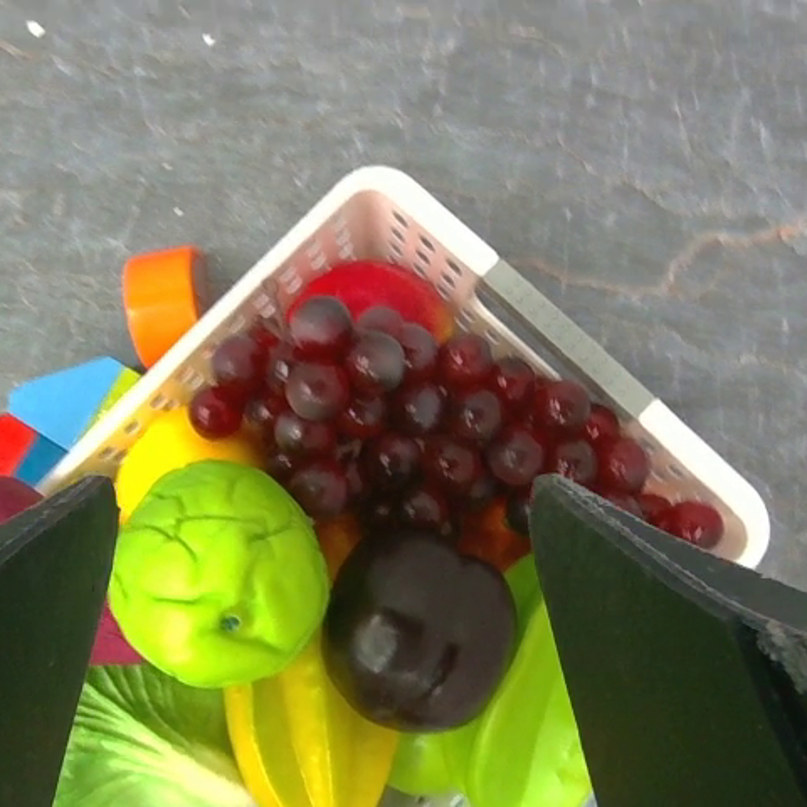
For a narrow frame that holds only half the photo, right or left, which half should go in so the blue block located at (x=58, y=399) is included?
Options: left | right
left
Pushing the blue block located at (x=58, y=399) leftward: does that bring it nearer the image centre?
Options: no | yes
no
